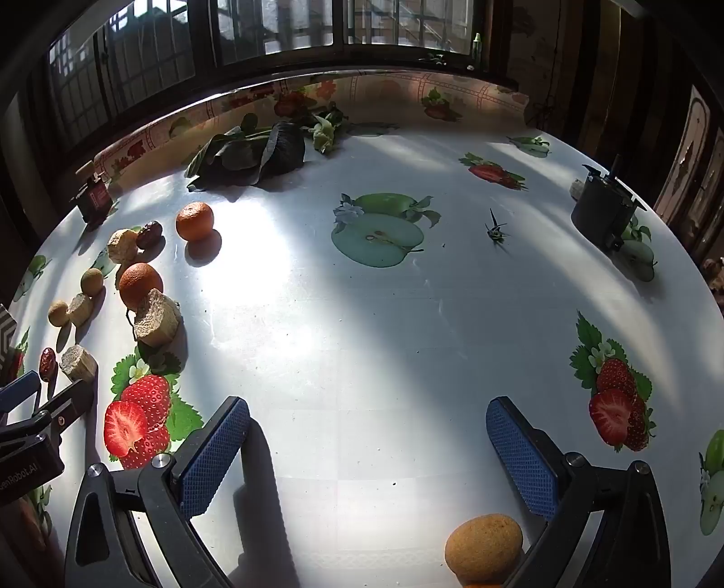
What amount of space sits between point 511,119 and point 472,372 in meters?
0.584

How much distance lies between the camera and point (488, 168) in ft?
0.859

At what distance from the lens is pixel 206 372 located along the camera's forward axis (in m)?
0.122

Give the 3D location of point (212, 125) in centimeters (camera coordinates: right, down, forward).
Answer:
(-25.8, -33.3, 33.4)

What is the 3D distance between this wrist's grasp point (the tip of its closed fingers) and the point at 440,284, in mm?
75

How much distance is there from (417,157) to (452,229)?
14.2cm

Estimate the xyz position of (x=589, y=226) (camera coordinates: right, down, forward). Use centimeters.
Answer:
(20.9, -8.9, 18.6)

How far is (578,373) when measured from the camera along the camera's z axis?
0.385 feet

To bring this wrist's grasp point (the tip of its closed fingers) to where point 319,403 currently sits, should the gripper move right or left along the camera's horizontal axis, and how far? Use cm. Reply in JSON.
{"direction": "left", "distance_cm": 2.0}

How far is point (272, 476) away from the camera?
9.5 centimetres

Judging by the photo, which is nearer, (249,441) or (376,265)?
(249,441)

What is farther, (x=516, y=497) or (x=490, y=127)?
(x=490, y=127)

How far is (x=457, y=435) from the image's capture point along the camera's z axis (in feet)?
0.345

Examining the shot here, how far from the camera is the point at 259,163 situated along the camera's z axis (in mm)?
254

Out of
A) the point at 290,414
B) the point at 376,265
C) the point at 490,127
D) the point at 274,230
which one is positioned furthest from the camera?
the point at 490,127

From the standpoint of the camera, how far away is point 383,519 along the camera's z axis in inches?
3.39

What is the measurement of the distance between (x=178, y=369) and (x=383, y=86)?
0.521m

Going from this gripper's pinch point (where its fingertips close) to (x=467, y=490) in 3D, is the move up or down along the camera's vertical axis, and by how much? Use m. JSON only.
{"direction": "down", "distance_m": 0.031}

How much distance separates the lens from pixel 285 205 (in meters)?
0.204

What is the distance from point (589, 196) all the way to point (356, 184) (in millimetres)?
218

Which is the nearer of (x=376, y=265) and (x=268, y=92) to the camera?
(x=376, y=265)

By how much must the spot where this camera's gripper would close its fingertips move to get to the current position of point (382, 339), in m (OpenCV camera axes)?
(0.008, -0.028, 0.004)

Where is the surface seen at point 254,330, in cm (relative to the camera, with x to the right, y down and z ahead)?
(-5.7, 0.5, 13.6)

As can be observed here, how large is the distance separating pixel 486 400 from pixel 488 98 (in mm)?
580

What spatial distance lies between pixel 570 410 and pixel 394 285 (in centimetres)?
11.7

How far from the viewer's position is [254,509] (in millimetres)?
86

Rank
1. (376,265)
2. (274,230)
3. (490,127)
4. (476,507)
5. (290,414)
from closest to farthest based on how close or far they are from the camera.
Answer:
(476,507) < (290,414) < (376,265) < (274,230) < (490,127)
